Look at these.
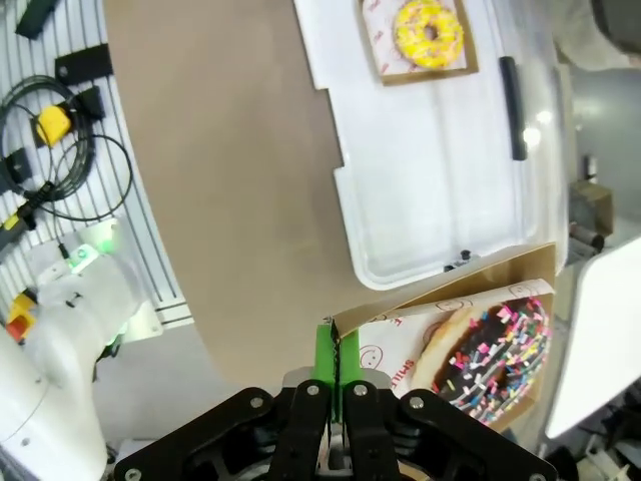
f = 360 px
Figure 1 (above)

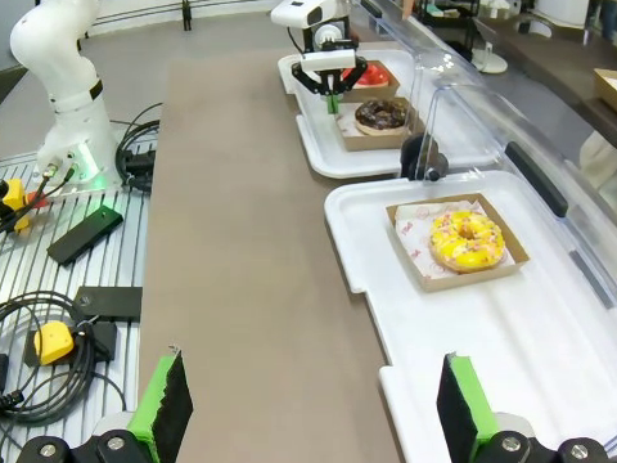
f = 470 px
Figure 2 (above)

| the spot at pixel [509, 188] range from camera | 25.5 in. |
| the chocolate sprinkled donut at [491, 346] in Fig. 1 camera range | 6.4 in. |
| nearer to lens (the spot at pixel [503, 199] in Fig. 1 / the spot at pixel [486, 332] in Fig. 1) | The spot at pixel [486, 332] in Fig. 1. |
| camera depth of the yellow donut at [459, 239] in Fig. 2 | 21.2 in. |
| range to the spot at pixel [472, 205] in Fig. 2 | 23.6 in. |
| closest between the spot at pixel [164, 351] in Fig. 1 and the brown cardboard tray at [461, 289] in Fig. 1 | The brown cardboard tray at [461, 289] in Fig. 1. |
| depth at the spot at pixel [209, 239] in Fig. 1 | 18.3 in. |
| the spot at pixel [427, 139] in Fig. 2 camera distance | 23.8 in. |
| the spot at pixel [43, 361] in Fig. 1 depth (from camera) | 13.5 in. |
